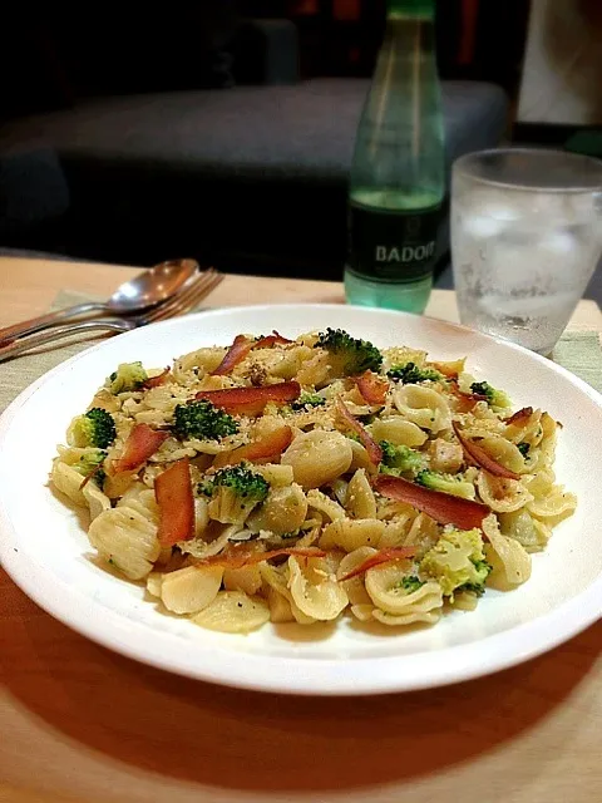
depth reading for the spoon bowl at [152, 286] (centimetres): 75.2
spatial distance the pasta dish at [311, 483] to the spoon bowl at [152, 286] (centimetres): 30.0
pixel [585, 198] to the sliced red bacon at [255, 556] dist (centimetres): 29.1
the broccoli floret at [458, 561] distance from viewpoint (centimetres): 44.0
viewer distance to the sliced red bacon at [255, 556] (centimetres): 45.0
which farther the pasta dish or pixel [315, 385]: pixel [315, 385]
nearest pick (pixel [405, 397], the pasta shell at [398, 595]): pasta shell at [398, 595]
